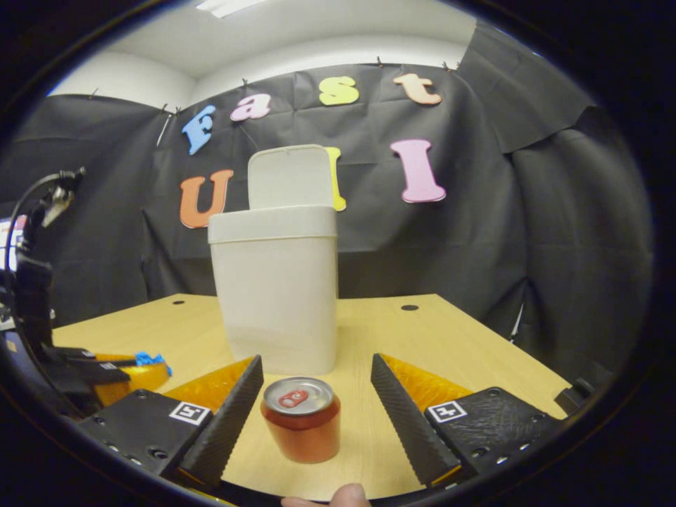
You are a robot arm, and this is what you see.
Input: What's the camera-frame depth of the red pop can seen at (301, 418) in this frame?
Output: 121 mm
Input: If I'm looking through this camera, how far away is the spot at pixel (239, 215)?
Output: 294 mm
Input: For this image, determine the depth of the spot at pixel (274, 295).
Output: 305 mm
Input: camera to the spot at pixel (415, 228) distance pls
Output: 777 mm
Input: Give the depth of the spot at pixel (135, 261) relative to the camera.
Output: 860 mm
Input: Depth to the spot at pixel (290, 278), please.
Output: 304 mm
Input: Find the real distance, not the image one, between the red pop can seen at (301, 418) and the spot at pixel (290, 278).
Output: 212 mm
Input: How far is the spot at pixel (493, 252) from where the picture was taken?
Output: 719 mm
